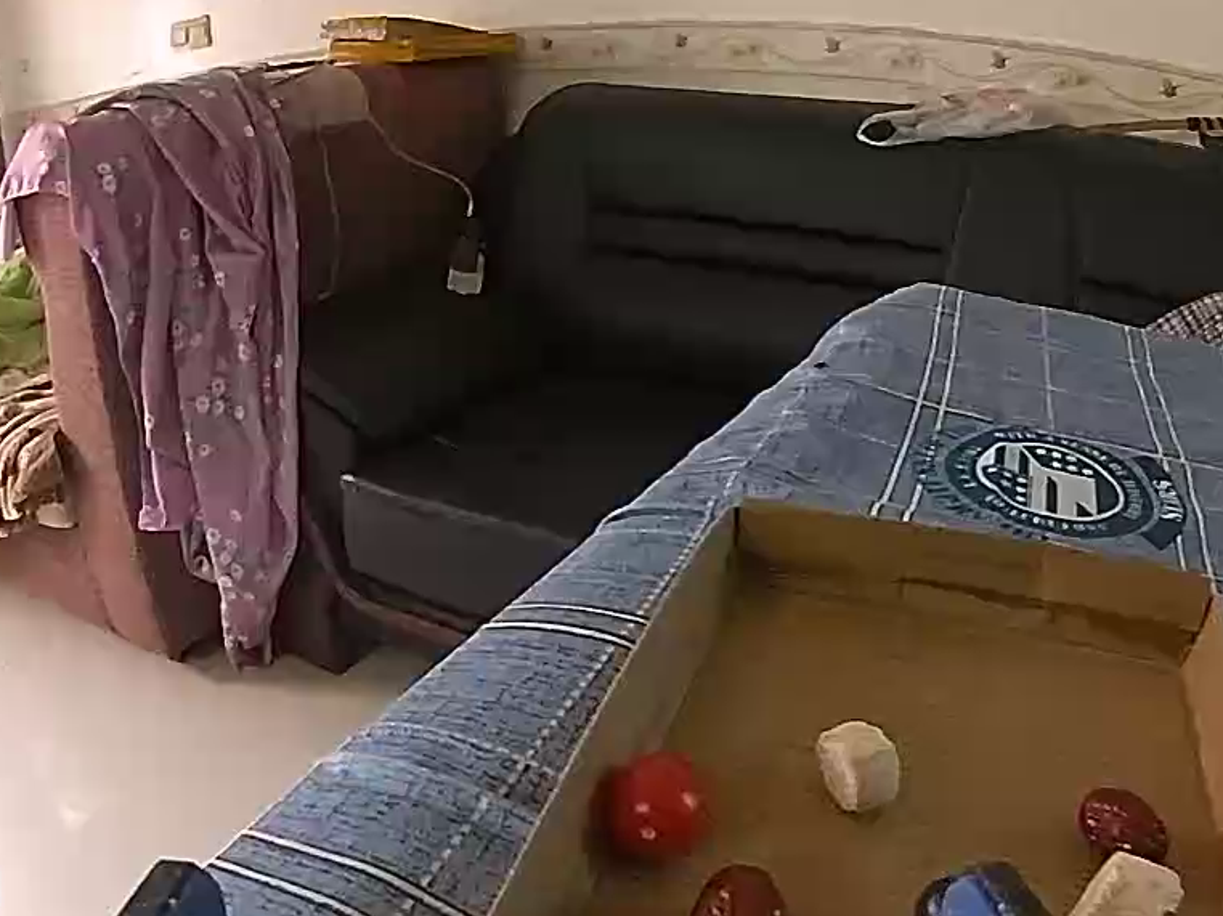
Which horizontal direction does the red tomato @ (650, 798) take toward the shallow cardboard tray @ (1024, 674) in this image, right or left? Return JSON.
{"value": "right"}
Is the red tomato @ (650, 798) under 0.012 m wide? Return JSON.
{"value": false}
